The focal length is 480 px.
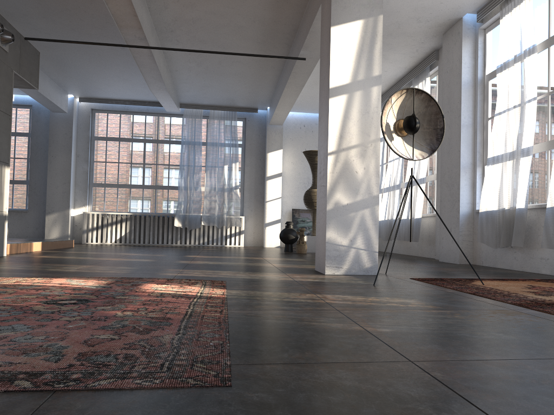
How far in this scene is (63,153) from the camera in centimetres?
1284

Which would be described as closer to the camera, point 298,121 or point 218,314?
point 218,314

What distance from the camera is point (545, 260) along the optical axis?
5906mm

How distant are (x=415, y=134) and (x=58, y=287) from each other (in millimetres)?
3572

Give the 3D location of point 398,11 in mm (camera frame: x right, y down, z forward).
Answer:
(1587, -3260, 7540)

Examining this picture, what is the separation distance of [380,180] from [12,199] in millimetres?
9829

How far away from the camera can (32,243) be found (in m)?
8.30

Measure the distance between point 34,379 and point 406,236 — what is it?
905 cm

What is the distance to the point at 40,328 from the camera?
2.04m

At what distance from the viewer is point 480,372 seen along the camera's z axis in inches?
61.7

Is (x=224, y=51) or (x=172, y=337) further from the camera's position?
(x=224, y=51)

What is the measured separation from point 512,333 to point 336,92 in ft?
11.7

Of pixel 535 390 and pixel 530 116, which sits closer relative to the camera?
pixel 535 390

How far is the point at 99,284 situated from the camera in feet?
11.7

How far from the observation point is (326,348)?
185cm

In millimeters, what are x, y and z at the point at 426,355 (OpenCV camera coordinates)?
(477, 509, 1767)

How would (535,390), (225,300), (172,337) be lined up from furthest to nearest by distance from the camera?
(225,300) → (172,337) → (535,390)

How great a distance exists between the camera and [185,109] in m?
13.5

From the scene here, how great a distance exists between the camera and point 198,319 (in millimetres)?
2364

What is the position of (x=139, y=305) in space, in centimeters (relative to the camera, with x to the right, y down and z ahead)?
(-89, 49, 269)

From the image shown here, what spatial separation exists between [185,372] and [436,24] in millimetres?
7933

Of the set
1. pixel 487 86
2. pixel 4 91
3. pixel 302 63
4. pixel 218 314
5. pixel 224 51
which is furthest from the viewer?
pixel 224 51

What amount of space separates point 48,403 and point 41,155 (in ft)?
44.8
